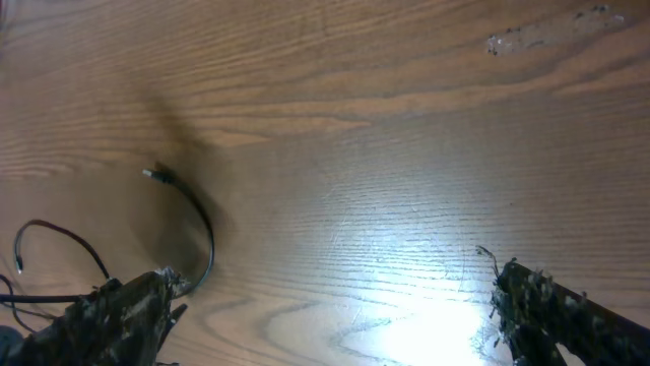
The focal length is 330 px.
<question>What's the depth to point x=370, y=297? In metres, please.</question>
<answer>0.327 m.</answer>
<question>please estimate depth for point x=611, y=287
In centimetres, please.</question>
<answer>24.5 cm.</answer>
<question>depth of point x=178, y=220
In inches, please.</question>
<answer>16.2 in.</answer>
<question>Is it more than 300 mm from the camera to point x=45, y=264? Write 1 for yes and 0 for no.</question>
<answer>1</answer>
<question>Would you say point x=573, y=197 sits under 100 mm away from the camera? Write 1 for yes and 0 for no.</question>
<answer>0</answer>
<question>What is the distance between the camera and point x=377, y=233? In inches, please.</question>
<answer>12.3 in.</answer>
